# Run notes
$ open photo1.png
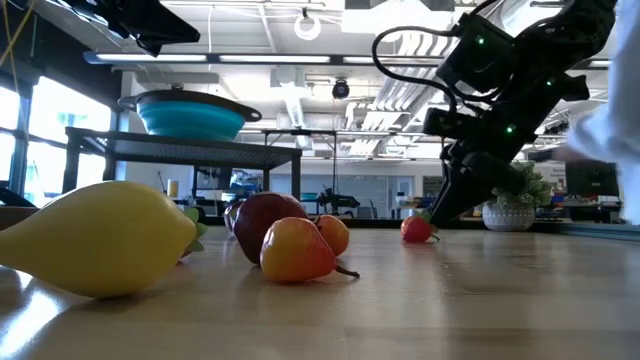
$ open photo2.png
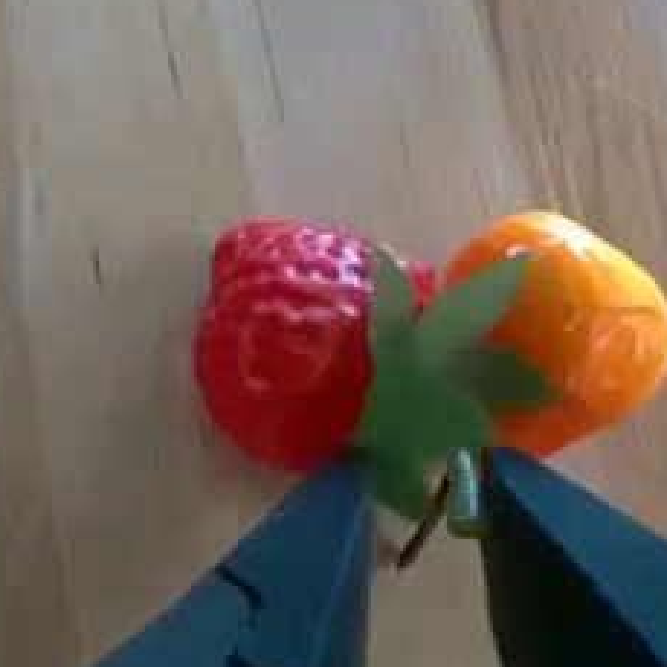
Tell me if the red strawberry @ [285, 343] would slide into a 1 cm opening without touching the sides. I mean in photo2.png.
No.
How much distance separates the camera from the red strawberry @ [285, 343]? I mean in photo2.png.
Approx. 11 cm.
